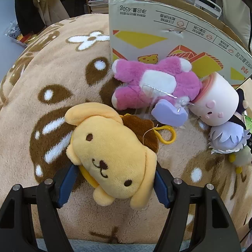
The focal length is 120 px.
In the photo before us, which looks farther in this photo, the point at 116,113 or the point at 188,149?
the point at 188,149

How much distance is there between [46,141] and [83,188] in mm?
81

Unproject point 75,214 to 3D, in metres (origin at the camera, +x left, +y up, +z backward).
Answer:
(0.065, -0.122, -0.120)

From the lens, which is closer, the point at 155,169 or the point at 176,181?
the point at 176,181

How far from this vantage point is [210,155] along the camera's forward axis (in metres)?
0.153

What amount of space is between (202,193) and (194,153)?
100 millimetres

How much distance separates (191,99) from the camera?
0.132 meters

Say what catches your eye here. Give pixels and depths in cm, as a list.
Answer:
- yellow dog [111, 160]: 8.3 cm
- blanket [24, 93]: 15.1 cm

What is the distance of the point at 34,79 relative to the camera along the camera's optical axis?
6.27 inches

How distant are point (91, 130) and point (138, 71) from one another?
0.272ft

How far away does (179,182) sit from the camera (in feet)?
0.241

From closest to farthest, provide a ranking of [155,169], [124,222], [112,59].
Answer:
[155,169], [124,222], [112,59]

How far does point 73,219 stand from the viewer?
11.7cm

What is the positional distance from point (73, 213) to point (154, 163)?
0.438ft

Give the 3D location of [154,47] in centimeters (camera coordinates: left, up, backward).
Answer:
(-3.7, 9.6, -12.1)

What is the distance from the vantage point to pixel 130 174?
83 millimetres

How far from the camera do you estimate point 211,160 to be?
151mm

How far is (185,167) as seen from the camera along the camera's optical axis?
0.480 feet
